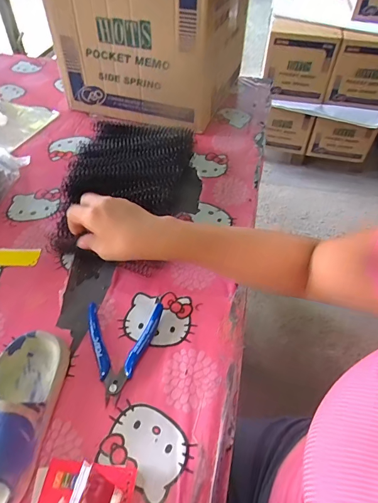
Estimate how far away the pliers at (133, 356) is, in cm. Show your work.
Edge pixels: (160, 303), (106, 401)
Physical size parallel to the image plane: about 12.5 cm
Apparent size = sqrt((160 - 106)^2 + (401 - 303)^2) = 112 px
Focal length: about 360 px
Depth = focal length * physical size / apparent size = 360 * 12.5 / 112 = 40.2 cm
